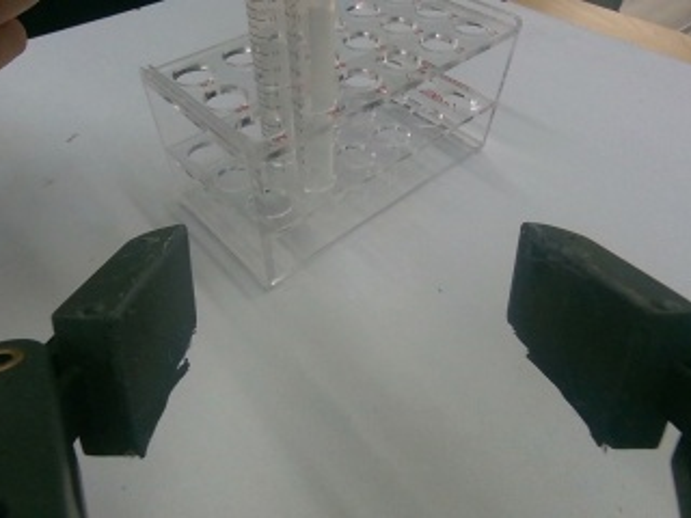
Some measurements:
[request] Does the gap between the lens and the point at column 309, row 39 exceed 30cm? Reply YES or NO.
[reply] NO.
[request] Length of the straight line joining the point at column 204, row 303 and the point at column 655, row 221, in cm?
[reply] 22.2cm.
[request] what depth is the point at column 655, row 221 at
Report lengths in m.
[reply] 0.240m.
